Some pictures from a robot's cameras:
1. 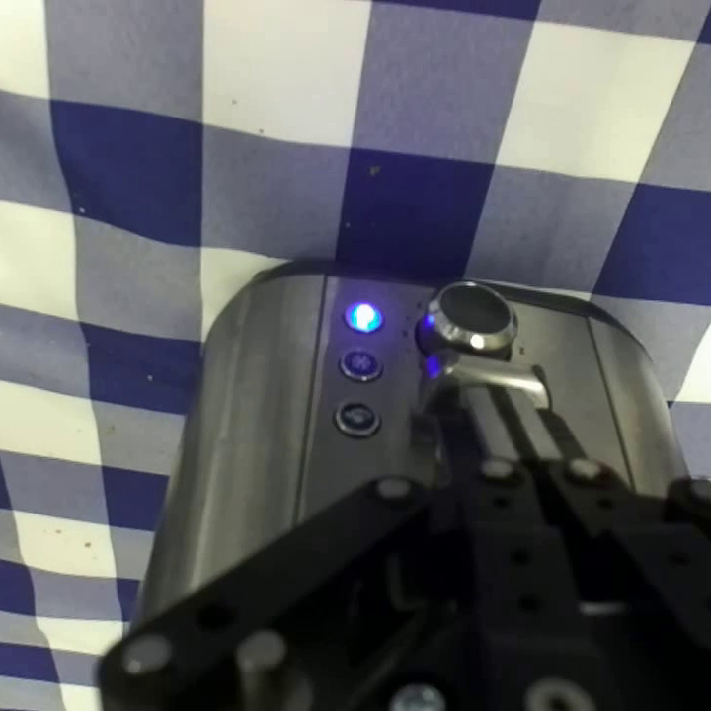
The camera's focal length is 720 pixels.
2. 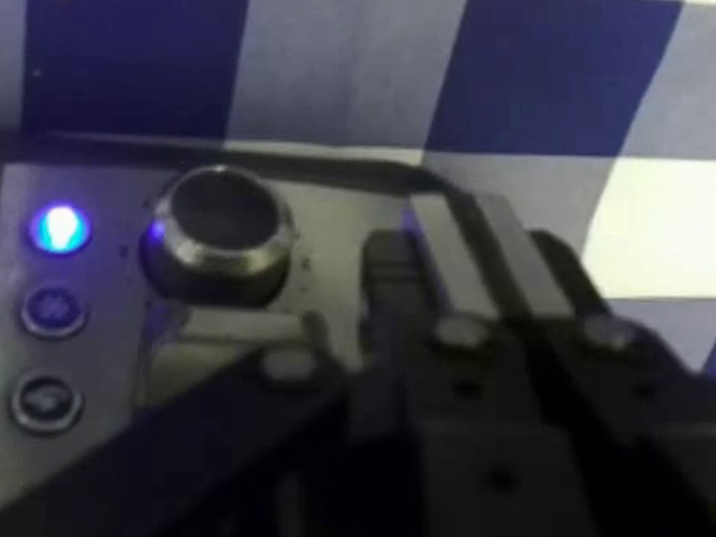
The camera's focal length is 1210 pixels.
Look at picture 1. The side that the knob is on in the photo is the right.
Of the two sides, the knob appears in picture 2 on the left.
